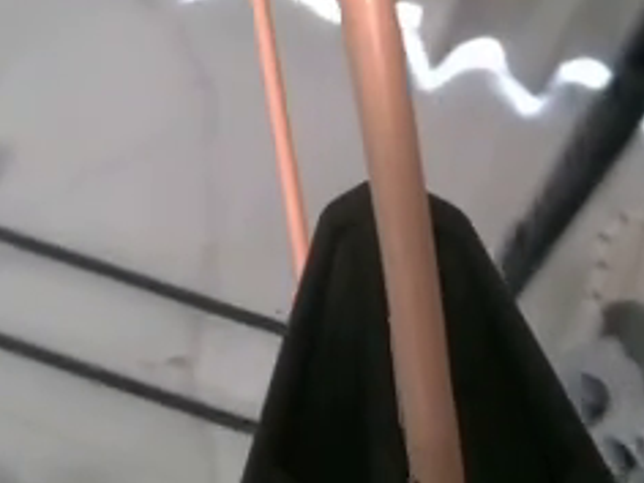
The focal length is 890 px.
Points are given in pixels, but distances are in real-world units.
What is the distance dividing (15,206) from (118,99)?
239mm

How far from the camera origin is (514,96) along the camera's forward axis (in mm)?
1475

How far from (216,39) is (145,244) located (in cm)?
40.0

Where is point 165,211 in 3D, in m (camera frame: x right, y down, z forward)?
(-0.230, -0.044, 1.299)

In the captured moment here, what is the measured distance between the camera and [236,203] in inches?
52.00

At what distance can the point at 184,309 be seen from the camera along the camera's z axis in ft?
4.025

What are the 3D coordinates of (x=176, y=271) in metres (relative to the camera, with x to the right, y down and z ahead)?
(-0.206, 0.043, 1.254)

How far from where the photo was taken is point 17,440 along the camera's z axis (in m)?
1.119

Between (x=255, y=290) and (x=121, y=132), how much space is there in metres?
0.336

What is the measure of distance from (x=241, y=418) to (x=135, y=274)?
0.257m

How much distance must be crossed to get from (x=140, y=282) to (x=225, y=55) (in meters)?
0.433

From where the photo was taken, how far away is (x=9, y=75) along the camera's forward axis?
54.57 inches

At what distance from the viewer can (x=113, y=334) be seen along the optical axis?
1.201 meters

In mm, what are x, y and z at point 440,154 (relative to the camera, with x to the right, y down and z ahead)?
(187, -137, 1398)

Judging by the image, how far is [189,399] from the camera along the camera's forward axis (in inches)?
45.91

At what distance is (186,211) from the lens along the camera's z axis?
130.3 cm

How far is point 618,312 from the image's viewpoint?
38.34 inches
